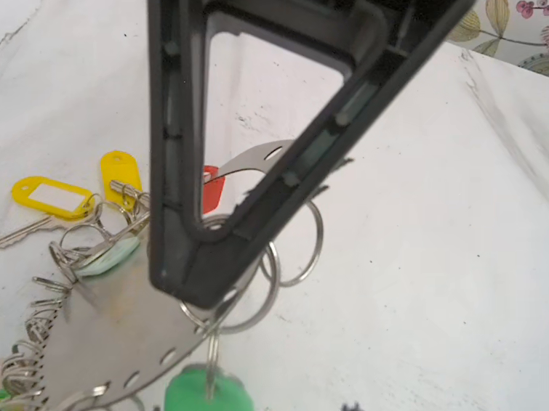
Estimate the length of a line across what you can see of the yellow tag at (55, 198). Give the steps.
Physical size ~ 4.7 cm
Opposite edges: (13, 186), (90, 209)
Apparent size = sqrt((90 - 13)**2 + (209 - 186)**2) = 80 px
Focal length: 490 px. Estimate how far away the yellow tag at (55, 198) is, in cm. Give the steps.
Distance from the camera = focal length * physical size / apparent size = 490 * 4.7 / 80 = 28.8 cm
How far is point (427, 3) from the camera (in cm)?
9.2
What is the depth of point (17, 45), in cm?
39.7
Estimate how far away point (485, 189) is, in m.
0.351
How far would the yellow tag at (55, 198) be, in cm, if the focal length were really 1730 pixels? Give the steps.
Distance from the camera = focal length * physical size / apparent size = 1730 * 4.7 / 80 = 101.6 cm
